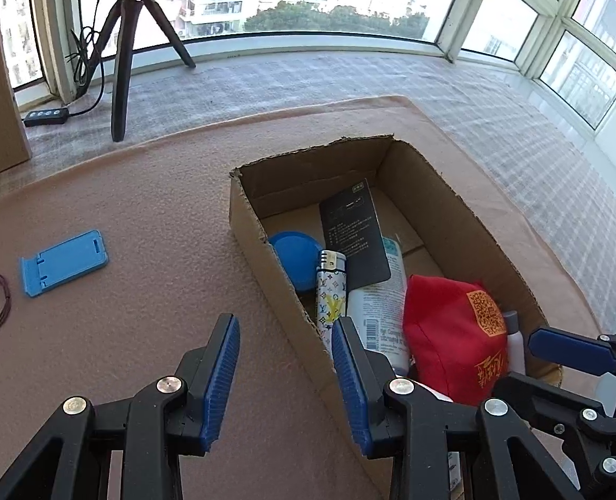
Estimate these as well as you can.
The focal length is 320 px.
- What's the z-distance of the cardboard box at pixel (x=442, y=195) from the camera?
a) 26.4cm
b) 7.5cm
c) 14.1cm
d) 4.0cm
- a
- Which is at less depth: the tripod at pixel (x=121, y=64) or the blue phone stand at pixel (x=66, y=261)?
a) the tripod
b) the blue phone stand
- b
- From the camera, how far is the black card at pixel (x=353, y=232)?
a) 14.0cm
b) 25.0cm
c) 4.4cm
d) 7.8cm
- b
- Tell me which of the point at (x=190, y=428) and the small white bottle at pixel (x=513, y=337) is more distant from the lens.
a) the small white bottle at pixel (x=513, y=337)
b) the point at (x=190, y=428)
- a
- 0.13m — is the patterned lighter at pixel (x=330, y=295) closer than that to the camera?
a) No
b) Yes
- a
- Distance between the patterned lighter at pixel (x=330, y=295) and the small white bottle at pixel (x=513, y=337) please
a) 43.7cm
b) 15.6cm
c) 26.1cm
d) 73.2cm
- b
